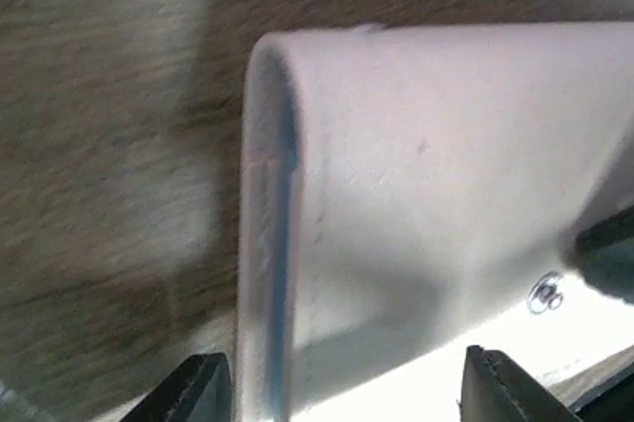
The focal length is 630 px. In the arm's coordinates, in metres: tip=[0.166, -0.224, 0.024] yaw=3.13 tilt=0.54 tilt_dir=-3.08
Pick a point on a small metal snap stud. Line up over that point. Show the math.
Small metal snap stud: pixel (546, 291)
Going straight down, the gripper lands at: (341, 381)
Offset right in the picture: about 0.043 m
Offset up in the picture: about 0.001 m
Picture right, in the arm's axes = (cos(yaw), sin(yaw)) = (cos(3.13), sin(3.13)) = (-1.000, 0.012)
Picture up, in the arm's axes = (-sin(yaw), cos(yaw)) = (-0.012, -1.000)
Move = offset right * picture right + offset up * picture up = 0.043 * (-1.000, 0.012) + 0.001 * (-0.012, -1.000) = (-0.043, 0.000) m
Target = tip + move = (0.166, -0.224) + (-0.043, 0.000) = (0.123, -0.224) m
Distance to move = sqrt((-0.043)^2 + 0.000^2) = 0.043 m
Lined up before moving (within 0.02 m)? 0.043 >= 0.02, so no
